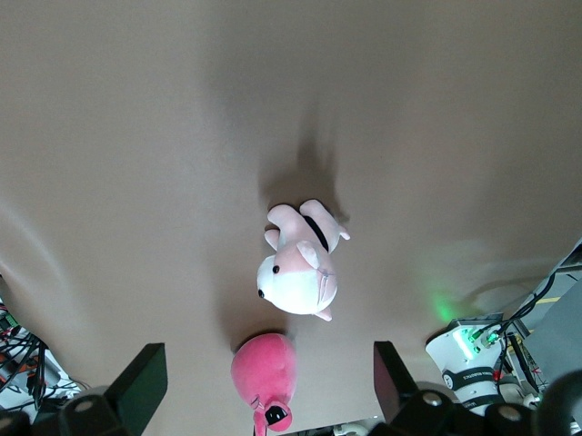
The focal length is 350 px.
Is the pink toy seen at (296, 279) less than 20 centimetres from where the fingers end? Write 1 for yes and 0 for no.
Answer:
0
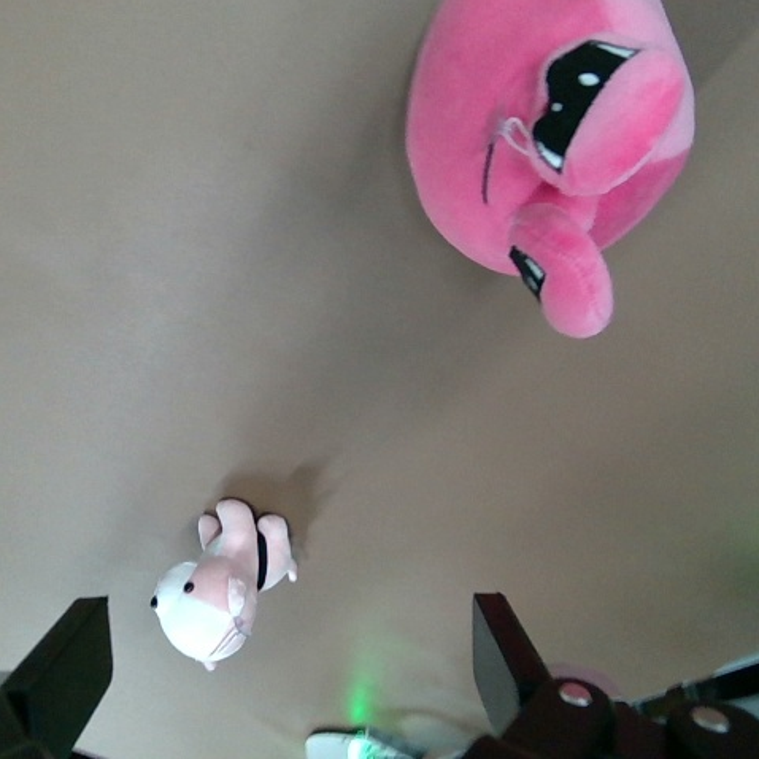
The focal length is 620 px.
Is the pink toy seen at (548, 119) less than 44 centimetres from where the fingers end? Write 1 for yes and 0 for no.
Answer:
1
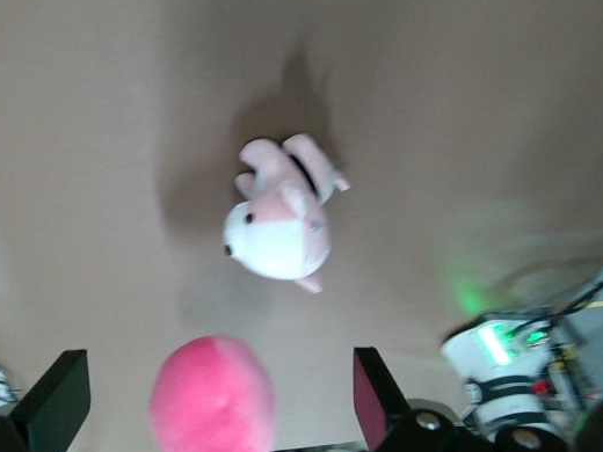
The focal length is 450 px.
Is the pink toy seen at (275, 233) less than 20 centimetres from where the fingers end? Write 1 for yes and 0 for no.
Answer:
0
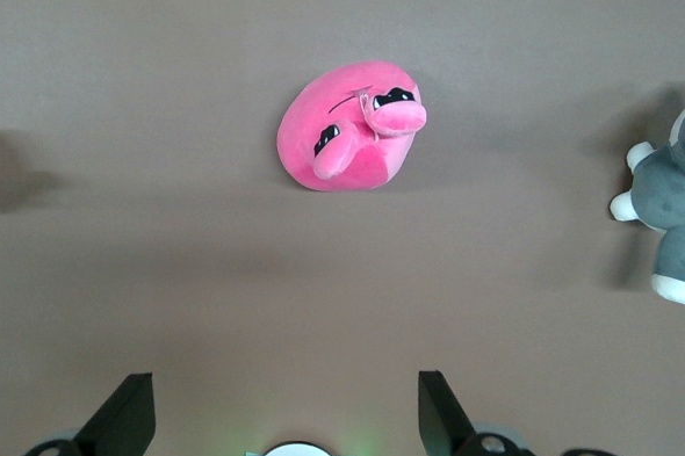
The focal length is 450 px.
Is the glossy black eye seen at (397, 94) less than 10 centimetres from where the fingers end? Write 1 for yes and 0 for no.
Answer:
0
